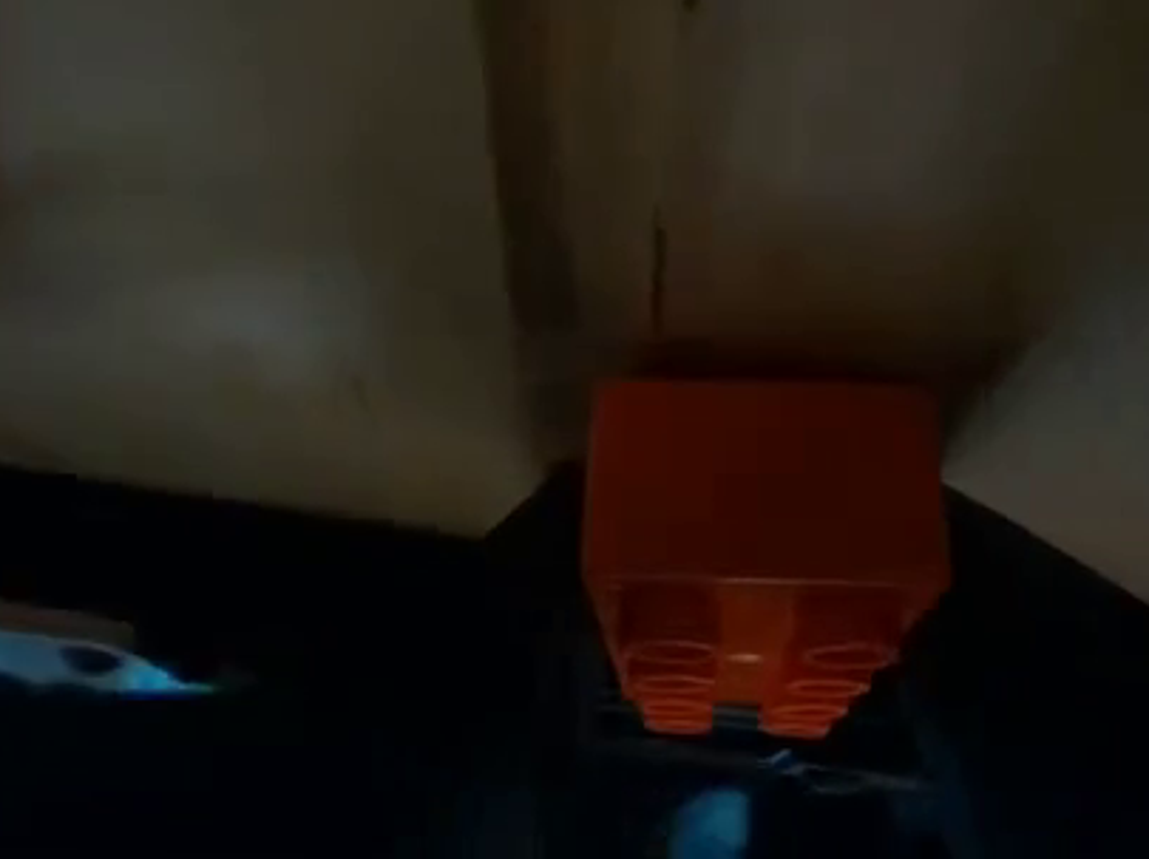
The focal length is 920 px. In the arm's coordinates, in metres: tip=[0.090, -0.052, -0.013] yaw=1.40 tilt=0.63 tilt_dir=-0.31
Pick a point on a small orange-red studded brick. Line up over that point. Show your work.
Small orange-red studded brick: at (758, 520)
Going straight down, the gripper lands at: (758, 517)
Offset right in the picture ≈ -0.002 m
Offset up in the picture ≈ 0.027 m
Picture right, in the arm's axes = (cos(yaw), sin(yaw)) = (cos(1.40), sin(1.40)) = (0.170, 0.985)
Picture up, in the arm's axes = (-sin(yaw), cos(yaw)) = (-0.985, 0.170)
Move = offset right * picture right + offset up * picture up = -0.002 * (0.170, 0.985) + 0.027 * (-0.985, 0.170) = (-0.027, 0.003) m
New position = tip + move = (0.090, -0.052) + (-0.027, 0.003) = (0.063, -0.049) m
Length of the move = sqrt((-0.027)^2 + 0.003^2) = 0.027 m
Lined up before the move (within 0.02 m)? 0.027 >= 0.02, so no
